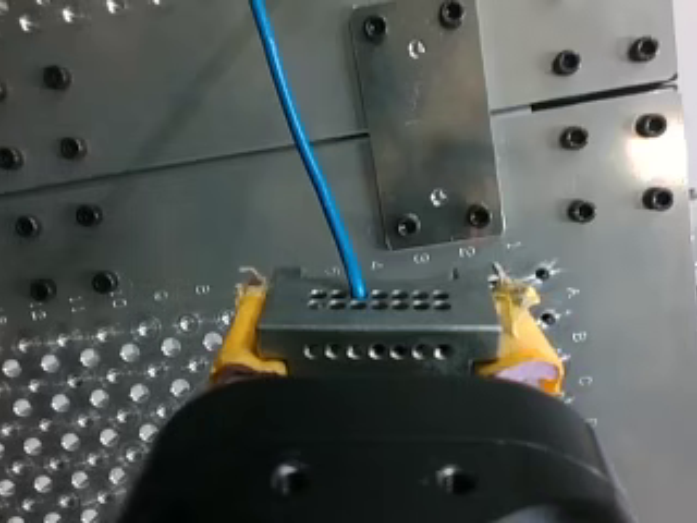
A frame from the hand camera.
[request] Need depth of pixel <105, 101> from the camera. Measure in meters.
[reply] 0.304
[request] Camera-to-pixel <11, 502> range (meters)?
[reply] 0.336
[request] From the camera, how far is pixel <619, 365> (meters)?
[reply] 0.297
[request] In this picture, how far from the camera is pixel <3, 426> (meters)?
[reply] 0.331
[request] Depth of pixel <120, 75> from the viewer (meters)?
[reply] 0.304
